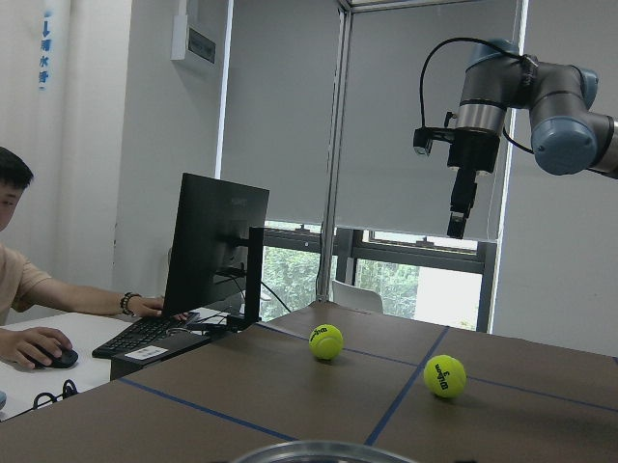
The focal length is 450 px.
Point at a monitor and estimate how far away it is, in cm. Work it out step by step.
Pixel: (215, 256)
Opposite edges: (211, 307), (229, 181)
Apparent size = sqrt((229 - 211)^2 + (307 - 181)^2) = 127 px
Real size ≈ 32.5 cm
Distance from the camera = focal length * real size / apparent size = 450 * 32.5 / 127 = 115.2 cm
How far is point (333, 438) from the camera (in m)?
0.586
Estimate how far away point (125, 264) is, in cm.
216.2
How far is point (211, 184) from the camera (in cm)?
106.2
